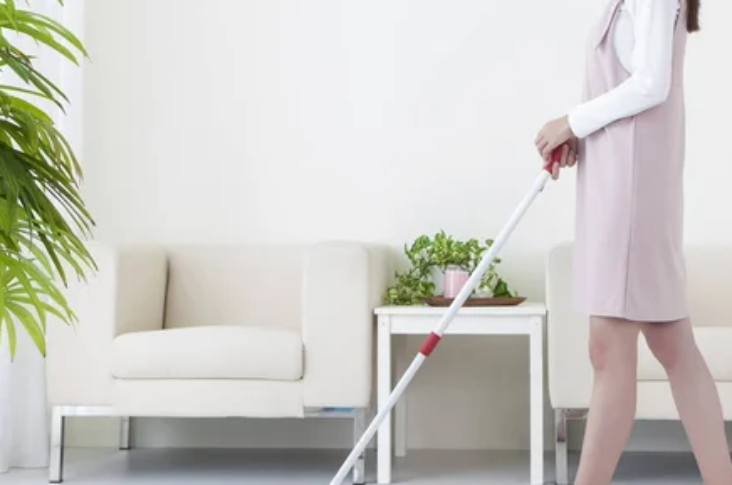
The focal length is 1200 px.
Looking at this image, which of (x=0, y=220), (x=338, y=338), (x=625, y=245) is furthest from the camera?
(x=338, y=338)

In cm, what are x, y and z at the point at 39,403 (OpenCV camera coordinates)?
(-104, 51, 379)

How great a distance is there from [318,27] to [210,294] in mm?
1048

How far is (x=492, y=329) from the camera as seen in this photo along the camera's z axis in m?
3.44

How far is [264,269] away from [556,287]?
114cm

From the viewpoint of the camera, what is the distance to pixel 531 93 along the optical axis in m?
4.23

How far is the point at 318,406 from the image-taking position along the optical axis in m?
3.36

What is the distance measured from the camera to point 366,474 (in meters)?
3.57

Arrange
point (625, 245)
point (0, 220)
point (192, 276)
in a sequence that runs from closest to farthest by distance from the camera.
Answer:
point (0, 220) < point (625, 245) < point (192, 276)

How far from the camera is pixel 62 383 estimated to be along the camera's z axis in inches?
136

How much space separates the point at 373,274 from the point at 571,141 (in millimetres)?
1094

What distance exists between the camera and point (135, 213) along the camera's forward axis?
433 centimetres

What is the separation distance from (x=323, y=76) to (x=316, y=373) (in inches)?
53.4

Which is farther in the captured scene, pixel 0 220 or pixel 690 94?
pixel 690 94

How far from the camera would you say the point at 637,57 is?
239 centimetres

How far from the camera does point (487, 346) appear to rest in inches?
164

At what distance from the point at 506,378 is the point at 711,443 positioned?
1.67m

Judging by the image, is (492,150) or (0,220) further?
(492,150)

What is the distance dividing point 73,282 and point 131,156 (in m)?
0.94

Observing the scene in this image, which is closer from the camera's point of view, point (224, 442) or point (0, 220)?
point (0, 220)

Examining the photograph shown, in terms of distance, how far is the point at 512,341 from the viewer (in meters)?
4.15

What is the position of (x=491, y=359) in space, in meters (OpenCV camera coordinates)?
(0.43, 0.41, 4.15)

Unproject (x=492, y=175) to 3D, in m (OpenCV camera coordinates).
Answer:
(0.45, -0.24, 4.22)
